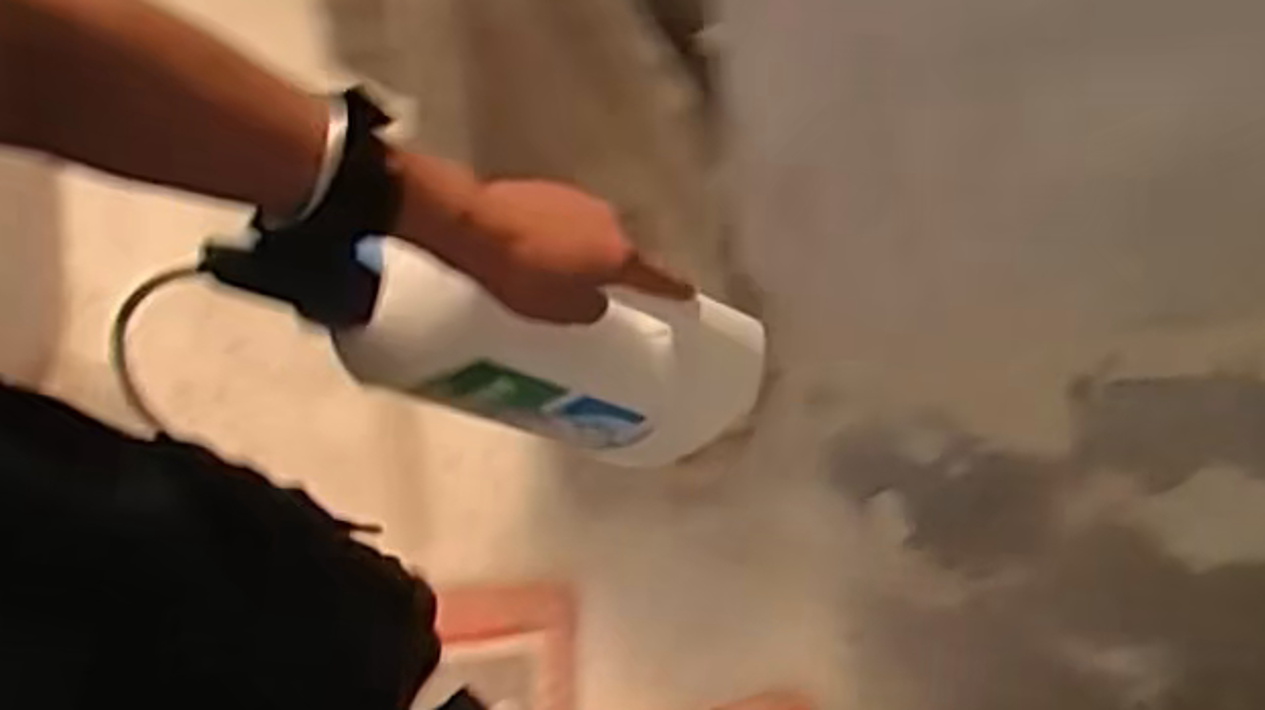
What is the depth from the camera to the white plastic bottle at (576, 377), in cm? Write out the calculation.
Edges: (338, 331), (757, 404)
True size across the line of sight ≈ 25.3 cm
Size in the image = sqrt((757 - 338)^2 + (404 - 331)^2) = 425 px
Focal length ≈ 1190 px
Distance from the camera = focal length * true size / size in the image = 1190 * 25.3 / 425 = 70.8 cm
